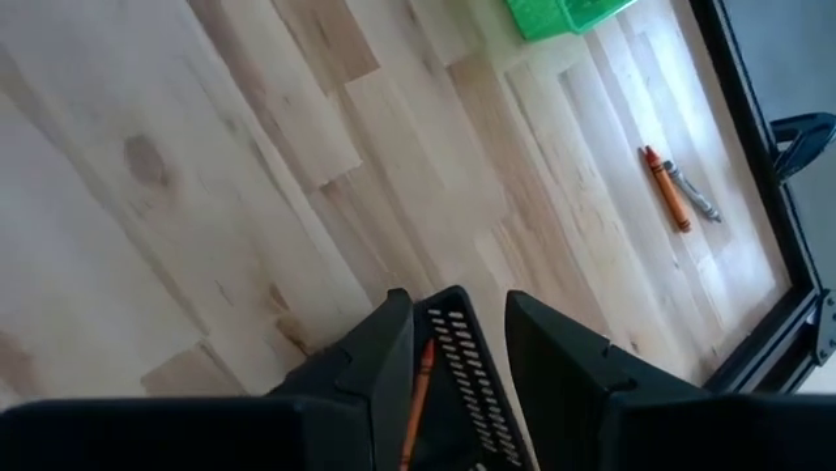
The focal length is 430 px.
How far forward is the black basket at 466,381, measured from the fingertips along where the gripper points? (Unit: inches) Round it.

6 in.

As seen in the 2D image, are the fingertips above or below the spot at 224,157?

Below.

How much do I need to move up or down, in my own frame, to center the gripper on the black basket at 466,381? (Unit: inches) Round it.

Down 5 in.

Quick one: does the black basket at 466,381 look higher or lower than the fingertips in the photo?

Lower.

